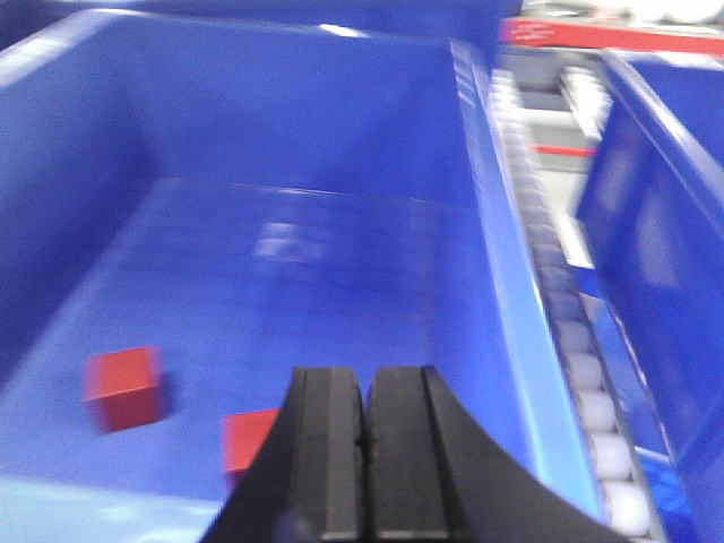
<question>Find the distance between the surface at 682,379 and the camera.</question>
<answer>36.2 cm.</answer>
<question>I'm trying to tell which is farther from the camera, the surface at 332,129 or the surface at 100,477.</question>
<answer>The surface at 332,129.</answer>
<question>How far from the camera would you say the surface at 141,351 is?</question>
<answer>36.5 cm.</answer>
<question>Could you work out the distance between the surface at 101,405 and the surface at 100,477?</question>
<answer>4.1 cm.</answer>
<question>Let me know the depth of the surface at 24,247.</question>
<answer>42.1 cm.</answer>
<question>I'd like the distance from the camera to the surface at 319,113.</question>
<answer>55.5 cm.</answer>
<question>Estimate the true distance between the surface at 319,113 and the surface at 682,379.</question>
<answer>38.4 cm.</answer>
